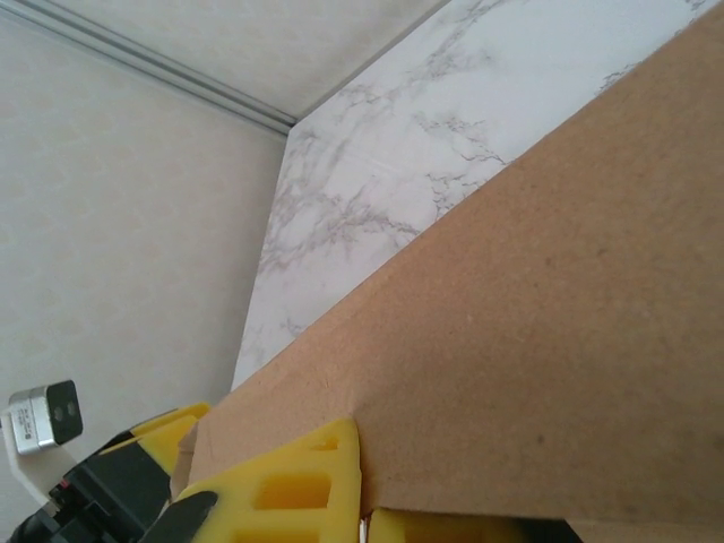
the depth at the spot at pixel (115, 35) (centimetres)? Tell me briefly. The depth is 63.5 cm.
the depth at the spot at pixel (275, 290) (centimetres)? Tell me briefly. The depth is 62.3 cm.
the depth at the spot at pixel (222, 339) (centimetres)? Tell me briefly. The depth is 72.4 cm.
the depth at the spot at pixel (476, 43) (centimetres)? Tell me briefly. The depth is 37.7 cm.
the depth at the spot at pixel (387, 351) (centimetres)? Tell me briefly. The depth is 8.9 cm.
